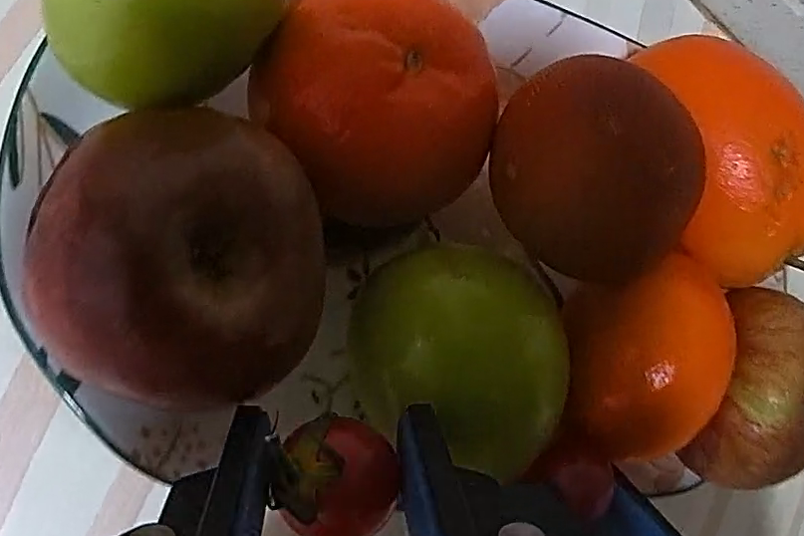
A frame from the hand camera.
Q1. how wide is the red apple located at (177, 236), more than 0.9 inches? Answer yes or no.
A1. yes

Q2. Which lies at a shorter distance from the camera: the red apple located at (177, 236) or the oval floral plate?
A2. the red apple

